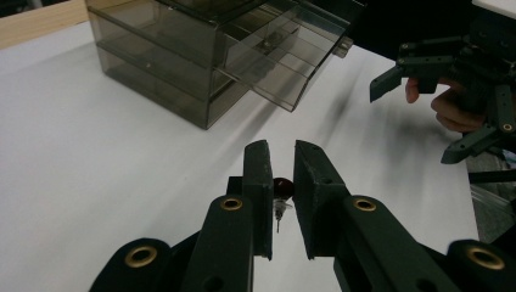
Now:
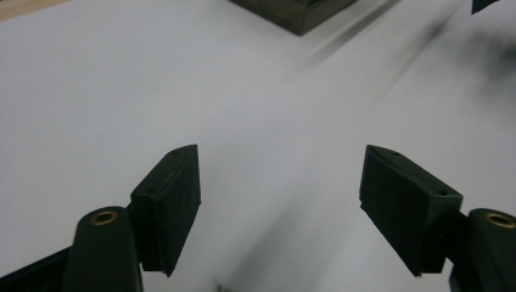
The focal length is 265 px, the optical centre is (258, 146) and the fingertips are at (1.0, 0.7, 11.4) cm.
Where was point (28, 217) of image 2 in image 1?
out of view
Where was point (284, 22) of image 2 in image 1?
[186, 112]
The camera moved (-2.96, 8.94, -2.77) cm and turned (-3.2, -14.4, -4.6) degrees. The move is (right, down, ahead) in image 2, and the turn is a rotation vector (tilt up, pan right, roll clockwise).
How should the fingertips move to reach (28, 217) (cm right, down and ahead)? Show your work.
Match in image 1: out of view, so can't triangulate
Estimated depth ~ 15.7 cm
Right of the camera ~ -13.8 cm
Down from the camera ~ 4.3 cm
Offset = (right, down, depth) - fingertips = (-13.8, 4.3, 15.7) - (1.0, 0.7, 11.4) = (-14.8, 3.6, 4.3) cm
Between the fingers? no
